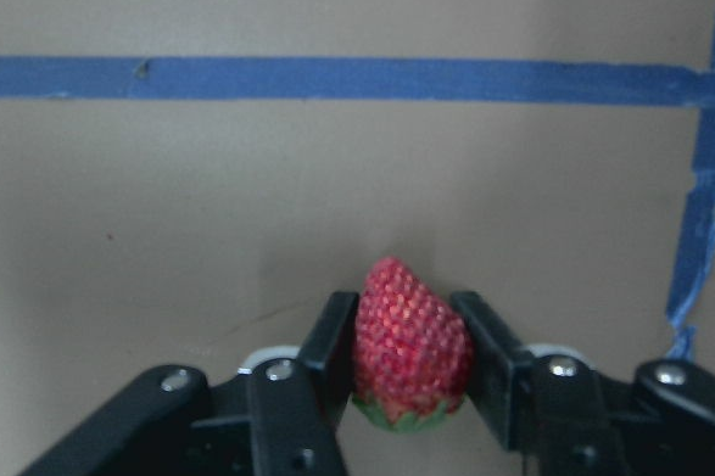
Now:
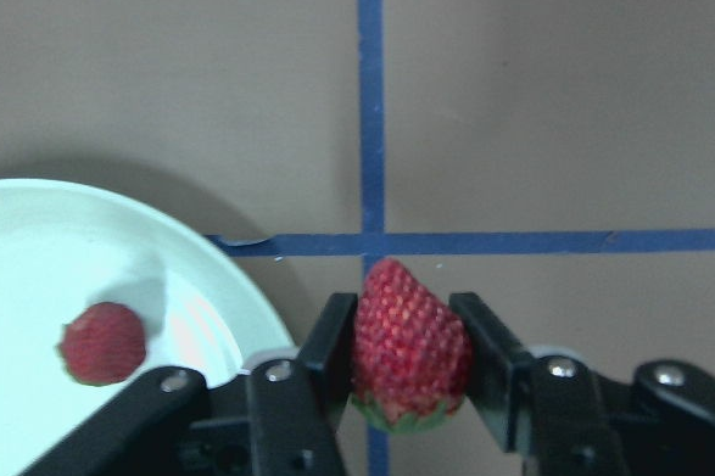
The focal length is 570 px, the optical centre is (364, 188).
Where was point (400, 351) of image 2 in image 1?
moved
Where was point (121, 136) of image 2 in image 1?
out of view
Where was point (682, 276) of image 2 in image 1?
[282, 142]
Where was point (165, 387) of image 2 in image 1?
on the gripper
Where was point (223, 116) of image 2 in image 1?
out of view
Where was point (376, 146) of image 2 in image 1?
out of view
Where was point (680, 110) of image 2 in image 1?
out of view
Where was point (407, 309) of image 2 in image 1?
moved
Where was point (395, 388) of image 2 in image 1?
moved
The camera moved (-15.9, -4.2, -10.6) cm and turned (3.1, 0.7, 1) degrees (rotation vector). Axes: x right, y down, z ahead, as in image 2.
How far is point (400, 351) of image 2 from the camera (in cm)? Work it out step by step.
In image 1: it moved, so can't triangulate
Depth by eye ≈ 13.1 cm
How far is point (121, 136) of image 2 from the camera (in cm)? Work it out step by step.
In image 1: out of view, so can't triangulate
Depth by eye ≈ 22.9 cm
